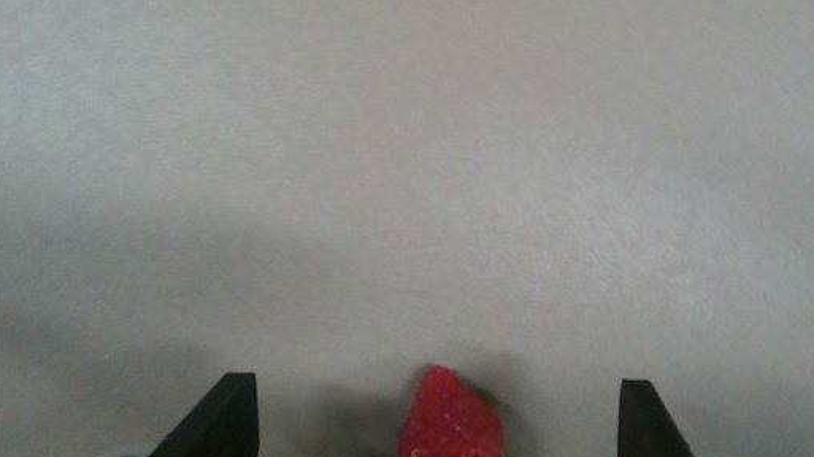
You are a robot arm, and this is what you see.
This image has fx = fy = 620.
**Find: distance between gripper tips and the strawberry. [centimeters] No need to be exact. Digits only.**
1

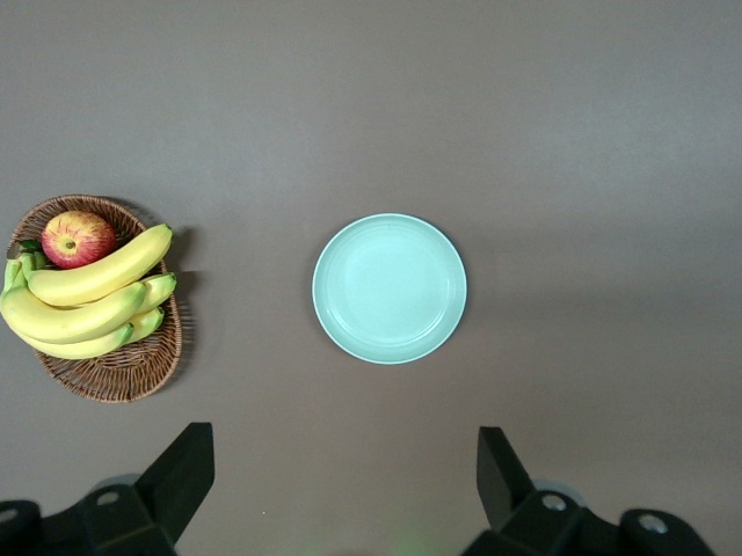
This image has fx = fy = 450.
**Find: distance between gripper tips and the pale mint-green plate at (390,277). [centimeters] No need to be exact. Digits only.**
44

